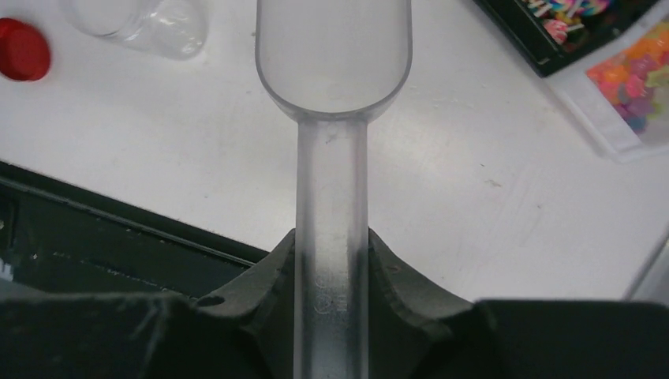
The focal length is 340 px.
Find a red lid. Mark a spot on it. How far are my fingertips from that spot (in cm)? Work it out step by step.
Where the fingertips would meet: at (332, 233), depth ≈ 14.9 cm
Red lid: at (24, 46), depth ≈ 37.3 cm
Forward = object depth - fingertip depth = 37.3 - 14.9 = 22.4 cm
Right of the fingertips ≈ -34.2 cm
Down from the fingertips ≈ -17.8 cm
Straight-line distance = √(forward² + right² + down²) = √(22.4² + (-34.2)² + (-17.8)²) = 44.6 cm
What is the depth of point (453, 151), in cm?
37.5
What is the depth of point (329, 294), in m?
0.112
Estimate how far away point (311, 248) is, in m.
0.114
